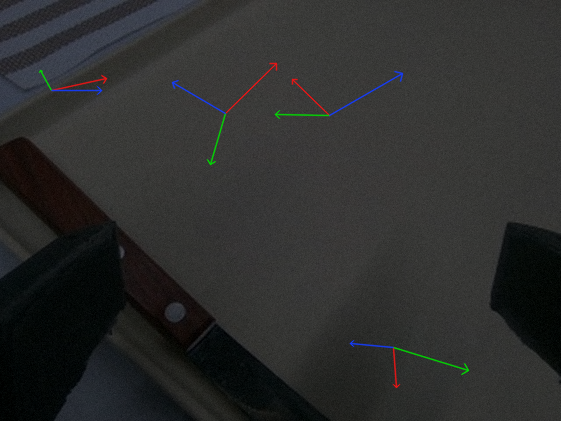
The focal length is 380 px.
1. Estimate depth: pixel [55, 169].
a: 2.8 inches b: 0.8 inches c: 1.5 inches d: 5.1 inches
d
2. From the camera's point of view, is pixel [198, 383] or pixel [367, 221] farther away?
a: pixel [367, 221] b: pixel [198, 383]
a
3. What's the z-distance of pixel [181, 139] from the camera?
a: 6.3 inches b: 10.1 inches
a
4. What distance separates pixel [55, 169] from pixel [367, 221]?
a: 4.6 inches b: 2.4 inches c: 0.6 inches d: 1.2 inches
a
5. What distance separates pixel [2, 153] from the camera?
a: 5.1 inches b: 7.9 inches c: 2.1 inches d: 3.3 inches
a
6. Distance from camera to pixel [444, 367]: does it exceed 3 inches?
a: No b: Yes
b
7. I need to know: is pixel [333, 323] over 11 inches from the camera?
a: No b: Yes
a
